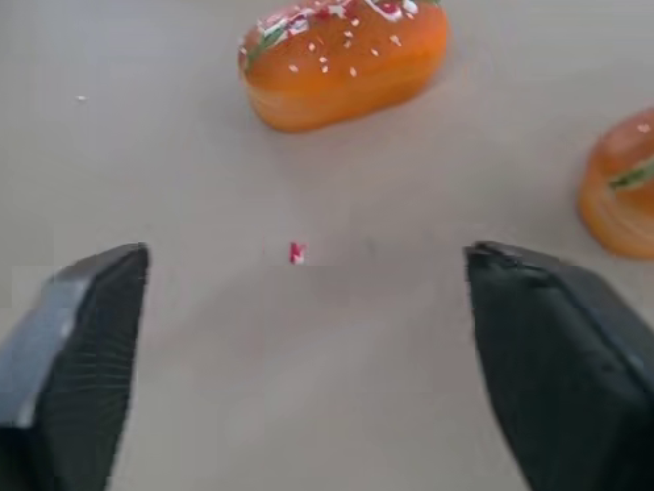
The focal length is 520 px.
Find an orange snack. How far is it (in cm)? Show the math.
Pixel: (350, 51)
Edge pixels: (244, 81), (446, 24)
Size in pixels = sqrt((446 - 244)**2 + (81 - 24)**2) = 210 px
Physical size ~ 7.8 cm
Distance = focal length * physical size / size in pixels = 520 * 7.8 / 210 = 19.3 cm
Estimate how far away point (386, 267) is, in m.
0.177
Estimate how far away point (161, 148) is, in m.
0.212
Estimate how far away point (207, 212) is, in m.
0.196
